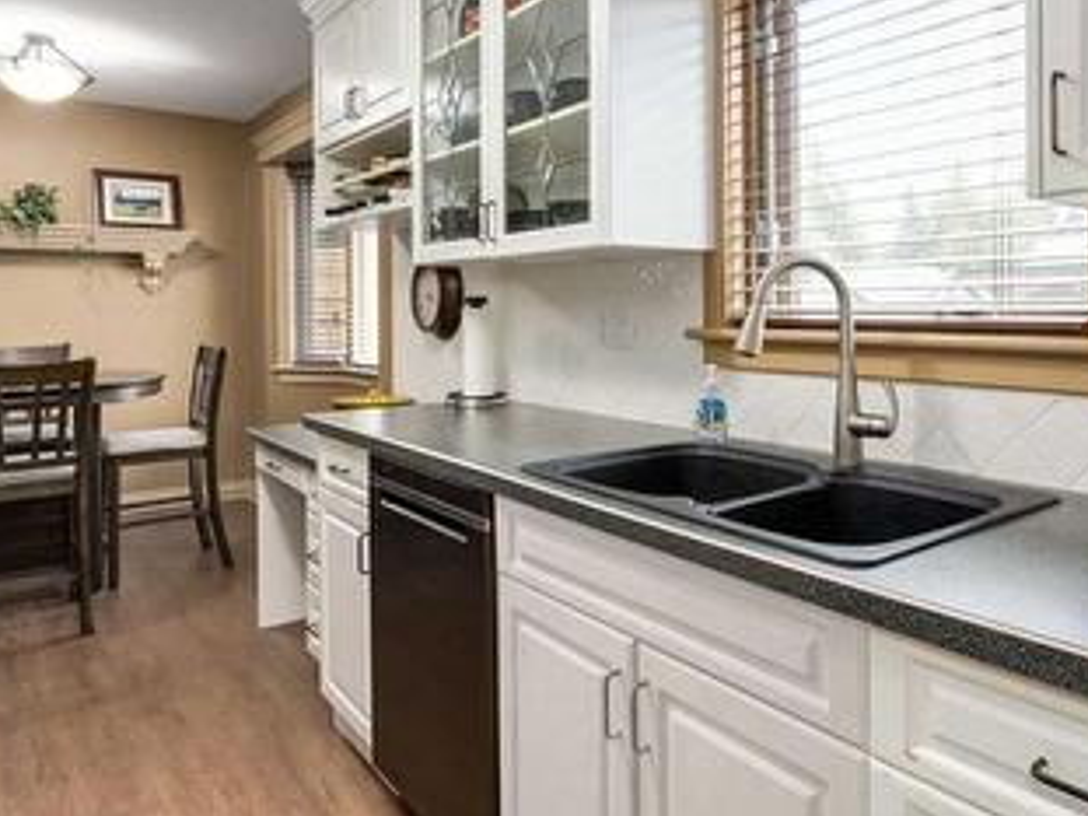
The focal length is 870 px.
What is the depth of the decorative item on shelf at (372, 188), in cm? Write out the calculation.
Edge pixels: (324, 204), (411, 189)
Actual span: about 30.7 cm
Span in pixels = sqrt((411 - 324)^2 + (204 - 189)^2) = 88 px
Depth = focal length * actual span / span in pixels = 870 * 30.7 / 88 = 303.5 cm
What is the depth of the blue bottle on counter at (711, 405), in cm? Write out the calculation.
Edge pixels: (711, 364), (711, 436)
Actual span: about 15.4 cm
Span in pixels = 436 - 364 = 72 px
Depth = focal length * actual span / span in pixels = 870 * 15.4 / 72 = 186.1 cm
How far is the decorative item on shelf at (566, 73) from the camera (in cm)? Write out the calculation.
Edge pixels: (568, 38), (568, 108)
Actual span: about 16.2 cm
Span in pixels = 108 - 38 = 70 px
Depth = focal length * actual span / span in pixels = 870 * 16.2 / 70 = 201.3 cm
